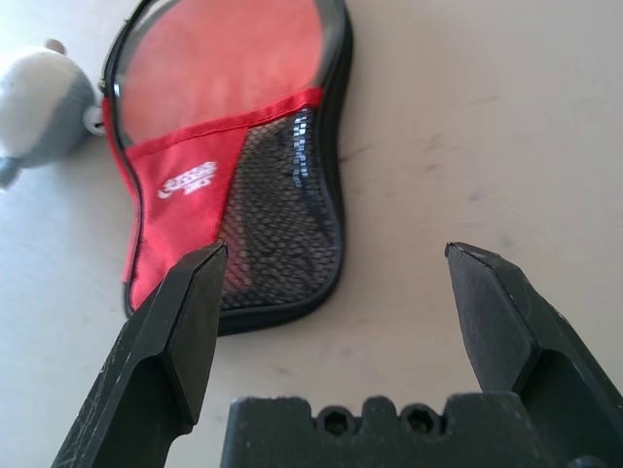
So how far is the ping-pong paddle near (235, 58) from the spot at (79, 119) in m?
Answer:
0.117 meters
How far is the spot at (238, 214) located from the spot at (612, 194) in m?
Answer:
0.175 meters
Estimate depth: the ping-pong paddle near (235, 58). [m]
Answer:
0.241 meters
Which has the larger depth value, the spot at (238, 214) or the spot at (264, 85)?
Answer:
The spot at (264, 85)
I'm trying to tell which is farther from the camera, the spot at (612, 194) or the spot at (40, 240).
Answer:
The spot at (40, 240)
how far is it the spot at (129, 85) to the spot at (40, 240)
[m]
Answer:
0.126 meters
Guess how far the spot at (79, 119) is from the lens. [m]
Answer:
0.261 meters
